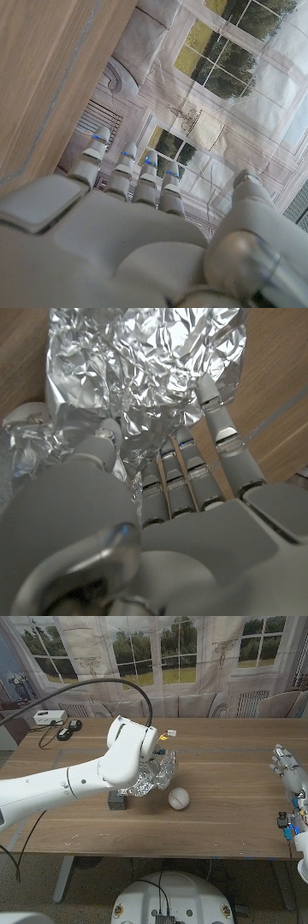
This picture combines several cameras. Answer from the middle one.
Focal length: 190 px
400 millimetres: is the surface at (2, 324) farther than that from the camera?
No.
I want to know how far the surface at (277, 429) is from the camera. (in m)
Roughly 0.421 metres.
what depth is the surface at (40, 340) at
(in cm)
Roughly 20.7 centimetres.
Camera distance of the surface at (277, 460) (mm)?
Roughly 487 millimetres.
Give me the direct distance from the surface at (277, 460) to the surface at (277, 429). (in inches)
Roughly 4.0 inches.
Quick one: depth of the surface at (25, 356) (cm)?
Roughly 21.0 centimetres.
